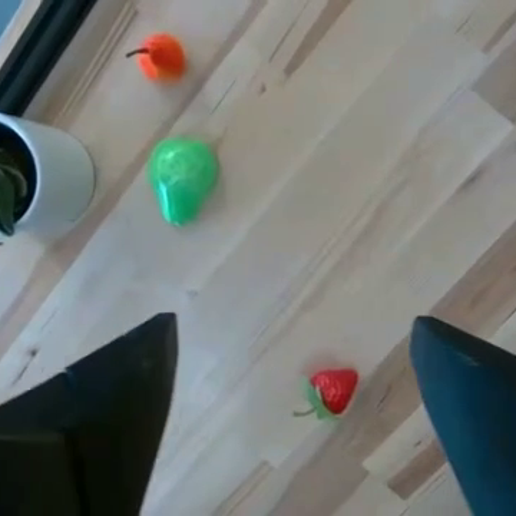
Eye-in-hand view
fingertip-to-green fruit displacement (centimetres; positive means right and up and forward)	[-5.8, +0.8, +22.3]
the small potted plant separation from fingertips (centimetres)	23.8
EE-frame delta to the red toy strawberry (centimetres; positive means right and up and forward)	[+4.3, -13.5, +17.6]
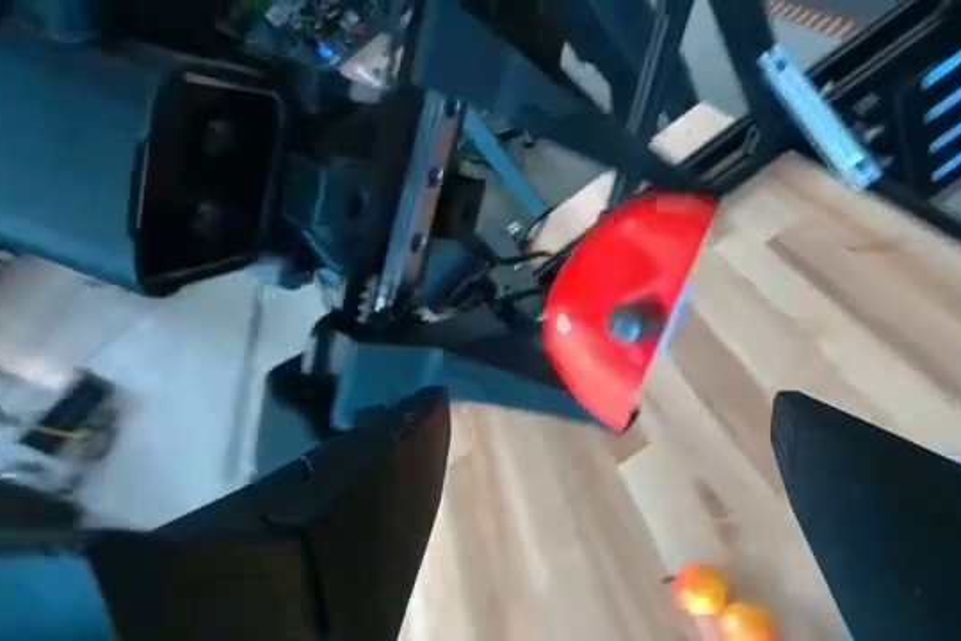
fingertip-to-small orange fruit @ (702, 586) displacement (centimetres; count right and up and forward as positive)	[+7.8, -22.1, +18.5]
